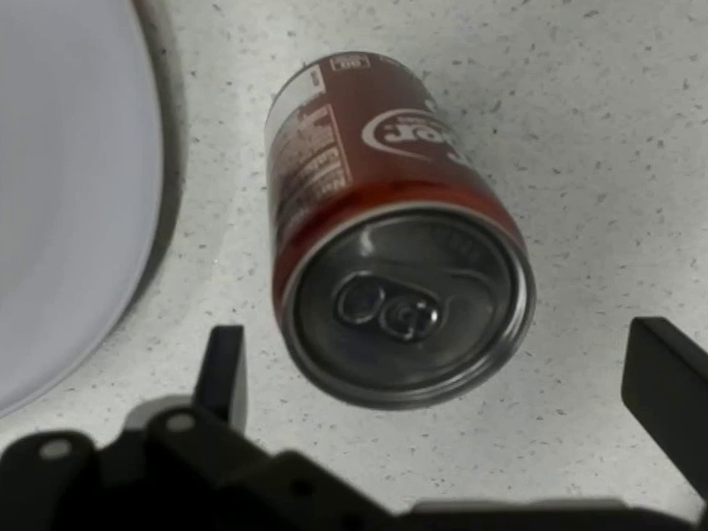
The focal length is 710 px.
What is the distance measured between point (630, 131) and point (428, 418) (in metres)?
0.145

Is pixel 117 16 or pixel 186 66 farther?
pixel 186 66

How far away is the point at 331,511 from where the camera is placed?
0.276ft

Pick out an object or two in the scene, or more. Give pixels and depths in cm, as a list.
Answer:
- red drink can (368, 157): 15.3 cm

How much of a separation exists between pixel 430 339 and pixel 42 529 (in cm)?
9.0

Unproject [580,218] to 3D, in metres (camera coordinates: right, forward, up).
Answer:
(0.084, 0.269, 0.018)

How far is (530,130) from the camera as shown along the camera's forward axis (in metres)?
0.246

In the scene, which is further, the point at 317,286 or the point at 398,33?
the point at 398,33

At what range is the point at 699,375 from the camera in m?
0.134

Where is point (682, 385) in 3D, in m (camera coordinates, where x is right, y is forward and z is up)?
(0.063, 0.140, -0.023)

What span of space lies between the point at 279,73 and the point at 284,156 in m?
0.055

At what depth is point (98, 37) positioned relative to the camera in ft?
0.655

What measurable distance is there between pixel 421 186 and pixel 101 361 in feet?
0.604

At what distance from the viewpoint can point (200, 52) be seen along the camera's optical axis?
21.6 centimetres

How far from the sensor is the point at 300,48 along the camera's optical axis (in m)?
0.220

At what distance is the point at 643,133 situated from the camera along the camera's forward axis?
9.96 inches

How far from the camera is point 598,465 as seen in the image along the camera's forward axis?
1.138 ft
